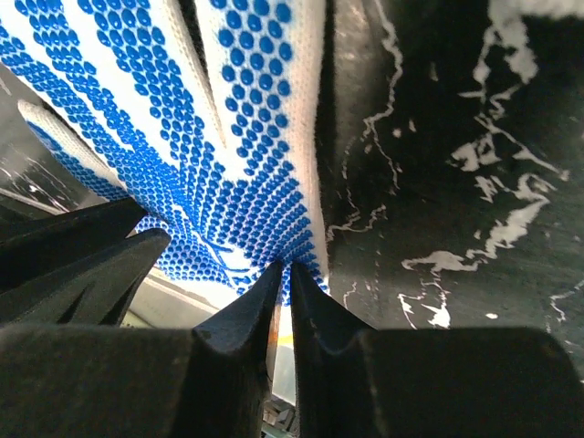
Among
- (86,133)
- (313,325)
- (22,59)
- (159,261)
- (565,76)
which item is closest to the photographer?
(565,76)

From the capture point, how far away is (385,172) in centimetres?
8.5

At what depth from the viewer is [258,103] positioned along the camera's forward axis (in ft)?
0.25

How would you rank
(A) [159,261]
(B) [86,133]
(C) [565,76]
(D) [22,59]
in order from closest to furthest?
(C) [565,76] → (D) [22,59] → (B) [86,133] → (A) [159,261]

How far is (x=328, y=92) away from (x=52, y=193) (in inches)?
10.10

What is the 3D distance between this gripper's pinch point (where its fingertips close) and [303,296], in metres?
0.05

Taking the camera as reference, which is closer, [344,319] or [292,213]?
[344,319]

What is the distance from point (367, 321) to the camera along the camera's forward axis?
17.0cm

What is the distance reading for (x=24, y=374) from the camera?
30mm

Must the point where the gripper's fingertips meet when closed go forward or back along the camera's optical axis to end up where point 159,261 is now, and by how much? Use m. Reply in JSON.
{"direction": "forward", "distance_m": 0.038}

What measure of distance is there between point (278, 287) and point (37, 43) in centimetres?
9.9

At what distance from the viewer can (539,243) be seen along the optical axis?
0.263 ft

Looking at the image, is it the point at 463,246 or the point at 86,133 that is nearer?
the point at 463,246

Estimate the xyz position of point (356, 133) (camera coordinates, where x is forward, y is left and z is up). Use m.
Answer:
(0.080, -0.014, 0.020)

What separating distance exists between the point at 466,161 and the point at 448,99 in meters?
0.01

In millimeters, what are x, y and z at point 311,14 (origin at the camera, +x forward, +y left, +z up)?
(60, -3, 36)

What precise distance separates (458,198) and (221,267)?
4.45 inches

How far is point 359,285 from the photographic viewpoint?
14.1 cm

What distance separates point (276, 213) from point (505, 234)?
2.40 inches

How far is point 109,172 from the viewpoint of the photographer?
0.484 ft

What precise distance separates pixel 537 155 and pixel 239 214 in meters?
0.08

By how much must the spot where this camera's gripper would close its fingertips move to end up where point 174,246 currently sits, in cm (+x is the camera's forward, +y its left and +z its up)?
(2.5, 5.5, 0.8)

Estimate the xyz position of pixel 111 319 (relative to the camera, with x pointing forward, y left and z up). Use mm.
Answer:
(164, 83, -45)

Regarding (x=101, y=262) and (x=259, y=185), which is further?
(x=101, y=262)

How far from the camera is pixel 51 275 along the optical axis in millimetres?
134

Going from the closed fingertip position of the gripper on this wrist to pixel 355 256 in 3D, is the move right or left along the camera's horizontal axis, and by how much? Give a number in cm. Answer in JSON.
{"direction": "right", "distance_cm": 2.4}

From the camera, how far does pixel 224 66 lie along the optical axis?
0.239 ft
